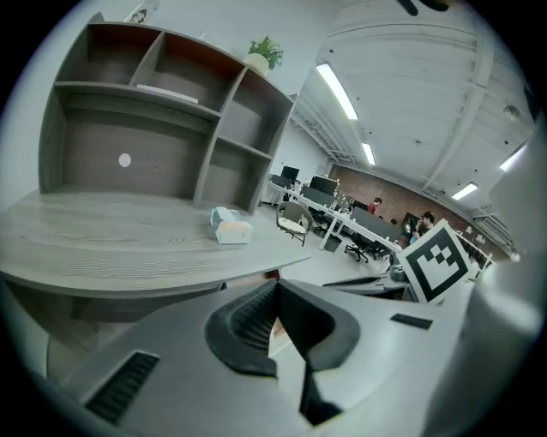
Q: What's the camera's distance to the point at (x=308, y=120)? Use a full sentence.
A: The distance from the camera to the point at (x=308, y=120) is 2.949 metres.
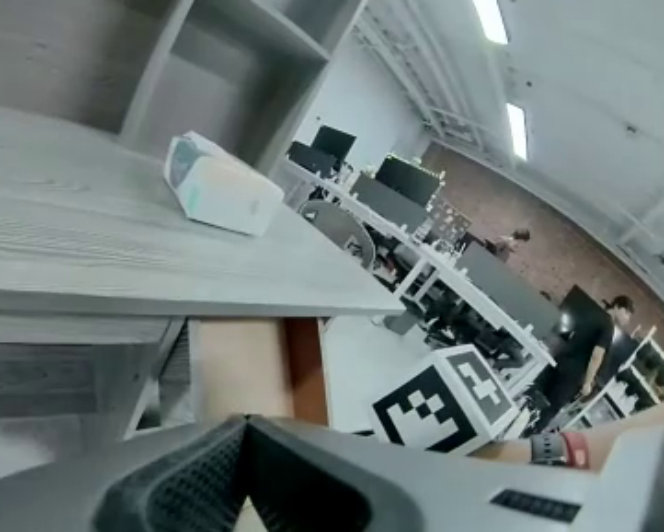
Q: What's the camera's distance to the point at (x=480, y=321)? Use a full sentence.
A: The distance from the camera to the point at (x=480, y=321) is 2.694 metres.
